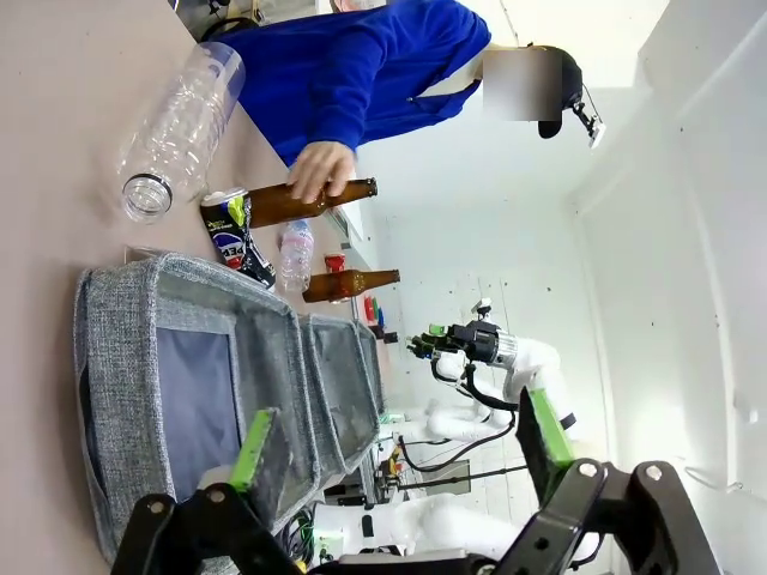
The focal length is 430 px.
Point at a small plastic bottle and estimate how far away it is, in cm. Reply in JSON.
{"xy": [296, 250], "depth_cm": 71.2}
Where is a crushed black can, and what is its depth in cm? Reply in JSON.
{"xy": [224, 210], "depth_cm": 45.4}
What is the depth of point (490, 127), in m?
2.56
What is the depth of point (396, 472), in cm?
226.4
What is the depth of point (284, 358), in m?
0.50
